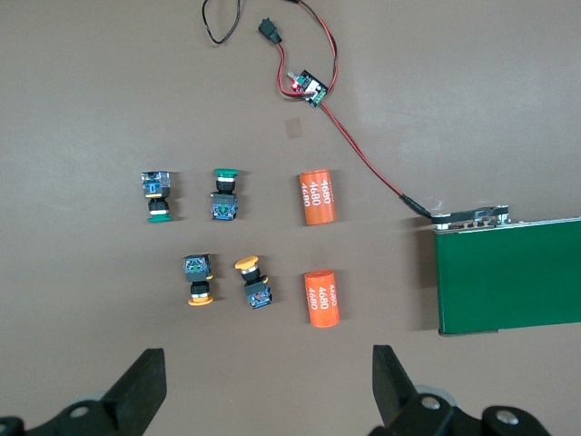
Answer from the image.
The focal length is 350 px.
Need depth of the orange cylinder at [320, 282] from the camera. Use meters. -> Somewhere near 0.533 m.
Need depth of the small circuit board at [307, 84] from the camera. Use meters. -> Somewhere near 0.531 m.
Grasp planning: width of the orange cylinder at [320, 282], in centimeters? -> Roughly 4.3 cm.
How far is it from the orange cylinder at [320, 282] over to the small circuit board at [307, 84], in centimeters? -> Roughly 30.0 cm in a straight line.
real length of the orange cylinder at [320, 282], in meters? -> 0.089 m or so.
